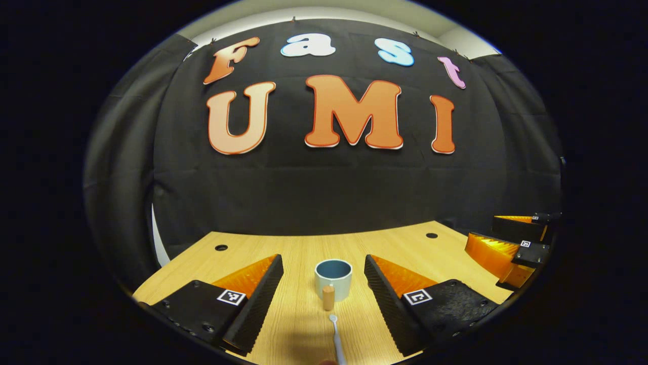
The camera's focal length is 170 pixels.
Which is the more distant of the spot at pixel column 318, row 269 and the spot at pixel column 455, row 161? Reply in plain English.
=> Of the pair the spot at pixel column 318, row 269 and the spot at pixel column 455, row 161, the one farther out is the spot at pixel column 455, row 161.
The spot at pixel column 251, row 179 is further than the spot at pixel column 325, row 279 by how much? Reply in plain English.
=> The spot at pixel column 251, row 179 is more remote from the camera than the spot at pixel column 325, row 279 by 30.7 cm.
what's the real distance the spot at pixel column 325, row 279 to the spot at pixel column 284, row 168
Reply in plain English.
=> The spot at pixel column 325, row 279 and the spot at pixel column 284, row 168 are 42.4 cm apart.
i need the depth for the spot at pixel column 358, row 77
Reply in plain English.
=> The spot at pixel column 358, row 77 lies at roughly 48.5 cm from the camera.
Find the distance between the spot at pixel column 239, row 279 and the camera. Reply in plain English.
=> Looking through the camera, the spot at pixel column 239, row 279 is about 8.4 cm away.
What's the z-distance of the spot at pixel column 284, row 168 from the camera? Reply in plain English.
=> The camera sees the spot at pixel column 284, row 168 at a depth of 55.4 cm.
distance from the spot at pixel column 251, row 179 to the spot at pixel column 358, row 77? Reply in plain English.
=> Measured point to point, the spot at pixel column 251, row 179 and the spot at pixel column 358, row 77 are 60.4 cm apart.
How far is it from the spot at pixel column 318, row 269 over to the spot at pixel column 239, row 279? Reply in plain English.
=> From the spot at pixel column 318, row 269 to the spot at pixel column 239, row 279 it is 25.2 cm.
